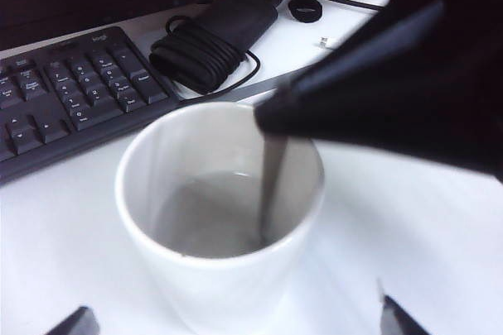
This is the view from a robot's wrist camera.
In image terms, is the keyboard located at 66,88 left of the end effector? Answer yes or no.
Yes.
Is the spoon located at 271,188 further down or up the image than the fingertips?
Up.
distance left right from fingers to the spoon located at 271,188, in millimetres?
Right: 8mm.
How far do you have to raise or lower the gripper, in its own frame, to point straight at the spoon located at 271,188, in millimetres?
Down: 31mm.
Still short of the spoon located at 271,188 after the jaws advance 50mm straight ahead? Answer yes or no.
Yes.
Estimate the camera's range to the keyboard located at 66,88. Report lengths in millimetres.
About 313mm.
